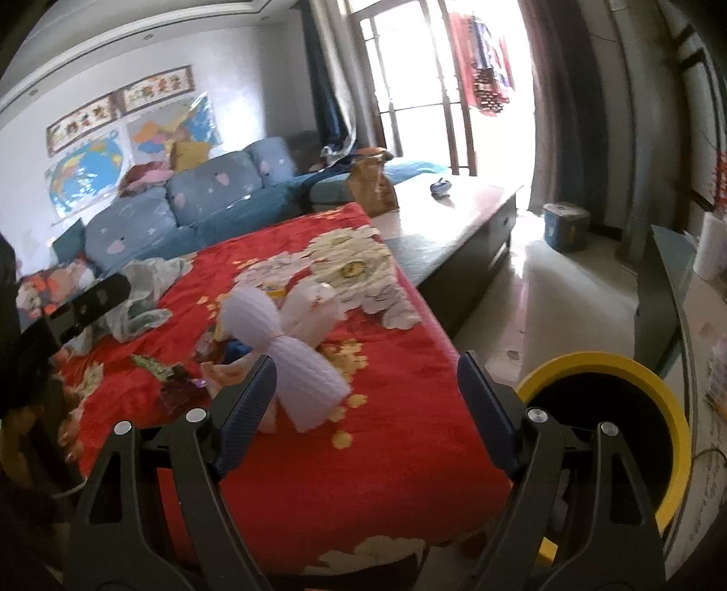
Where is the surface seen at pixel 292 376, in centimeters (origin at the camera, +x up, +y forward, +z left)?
(-6.8, 21.1, 5.7)

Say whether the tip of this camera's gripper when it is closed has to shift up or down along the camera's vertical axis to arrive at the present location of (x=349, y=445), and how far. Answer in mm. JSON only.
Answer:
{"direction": "down", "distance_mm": 84}

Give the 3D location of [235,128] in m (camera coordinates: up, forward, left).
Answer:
(1.815, 2.529, 1.448)

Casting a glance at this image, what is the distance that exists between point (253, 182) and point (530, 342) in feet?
8.920

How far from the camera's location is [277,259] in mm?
541

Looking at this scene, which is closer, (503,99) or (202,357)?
(202,357)

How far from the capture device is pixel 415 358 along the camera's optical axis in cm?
26.0

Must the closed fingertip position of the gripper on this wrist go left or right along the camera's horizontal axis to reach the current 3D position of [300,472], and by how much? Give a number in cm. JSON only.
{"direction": "left", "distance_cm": 5.0}

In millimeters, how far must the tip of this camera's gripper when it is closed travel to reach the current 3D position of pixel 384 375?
129

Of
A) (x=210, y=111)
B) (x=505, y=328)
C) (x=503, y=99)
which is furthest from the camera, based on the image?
(x=210, y=111)

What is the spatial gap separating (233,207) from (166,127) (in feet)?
4.685

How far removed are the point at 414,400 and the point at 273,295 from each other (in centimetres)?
27.8

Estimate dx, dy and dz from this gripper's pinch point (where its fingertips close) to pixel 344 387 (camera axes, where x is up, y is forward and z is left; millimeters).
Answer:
(-42, 89, 17)

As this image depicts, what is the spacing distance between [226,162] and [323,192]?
126.9cm

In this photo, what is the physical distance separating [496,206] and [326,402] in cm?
111.2

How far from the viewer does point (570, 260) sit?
51.47 inches

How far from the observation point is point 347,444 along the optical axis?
0.195 metres

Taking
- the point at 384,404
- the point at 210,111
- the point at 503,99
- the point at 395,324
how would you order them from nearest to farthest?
the point at 384,404
the point at 395,324
the point at 503,99
the point at 210,111

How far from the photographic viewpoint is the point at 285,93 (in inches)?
108.24

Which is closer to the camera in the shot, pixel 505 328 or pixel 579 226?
pixel 505 328

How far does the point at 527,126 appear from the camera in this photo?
6.403 ft

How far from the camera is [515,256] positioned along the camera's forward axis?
4.785 ft

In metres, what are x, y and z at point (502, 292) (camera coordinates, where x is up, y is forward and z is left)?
(-0.009, 1.224, -0.656)

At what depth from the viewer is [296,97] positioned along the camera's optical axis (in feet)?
9.315

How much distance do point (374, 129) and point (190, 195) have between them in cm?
192.7

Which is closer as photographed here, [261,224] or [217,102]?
[261,224]

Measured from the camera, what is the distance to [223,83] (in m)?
2.210
